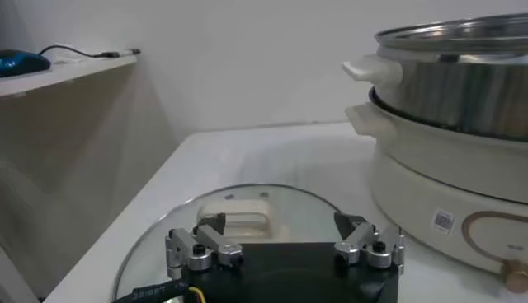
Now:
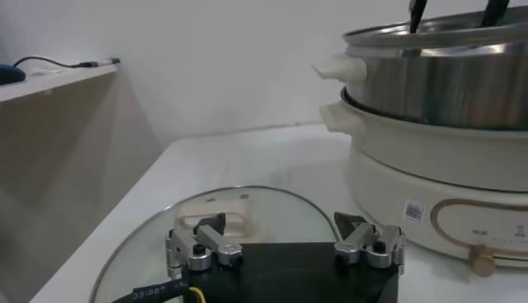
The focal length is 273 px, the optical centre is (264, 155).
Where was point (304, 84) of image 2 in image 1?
[324, 82]
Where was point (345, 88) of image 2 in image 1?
[373, 89]
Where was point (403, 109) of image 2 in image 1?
[440, 116]
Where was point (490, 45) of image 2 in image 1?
out of view
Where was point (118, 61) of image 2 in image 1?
[138, 52]
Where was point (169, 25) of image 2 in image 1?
[191, 17]
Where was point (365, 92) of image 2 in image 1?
[398, 96]
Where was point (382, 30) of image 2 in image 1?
[414, 31]
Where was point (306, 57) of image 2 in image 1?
[328, 54]
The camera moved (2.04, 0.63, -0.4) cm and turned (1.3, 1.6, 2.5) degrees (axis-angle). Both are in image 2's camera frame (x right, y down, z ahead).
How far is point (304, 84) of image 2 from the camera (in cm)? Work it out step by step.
Match in image 1: (324, 82)
Lens distortion: small
With the camera's turn undone = (324, 82) rotated by (-1.3, -1.6, -2.5) degrees = (313, 87)
Disparity in x = 313 − 304 = 9 px, too small to triangulate
Depth by eye ≈ 65.5 cm
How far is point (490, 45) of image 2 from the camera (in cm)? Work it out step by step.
Match in image 1: out of view, so can't triangulate
Depth by eye ≈ 18.6 cm
